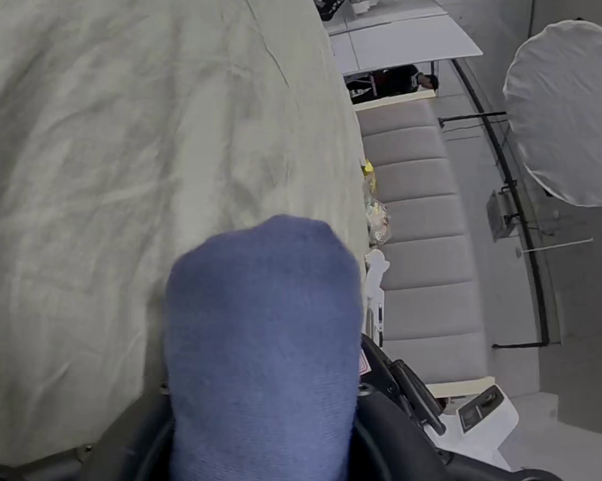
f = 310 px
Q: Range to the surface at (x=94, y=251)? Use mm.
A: 61 mm
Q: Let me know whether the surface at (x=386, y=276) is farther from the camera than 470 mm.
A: yes
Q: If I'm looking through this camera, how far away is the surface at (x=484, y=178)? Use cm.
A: 671.0 cm
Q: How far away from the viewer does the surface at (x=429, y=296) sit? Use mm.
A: 956 mm
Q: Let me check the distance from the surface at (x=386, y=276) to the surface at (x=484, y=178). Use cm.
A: 725.6 cm
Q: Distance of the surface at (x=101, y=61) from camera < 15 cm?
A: yes
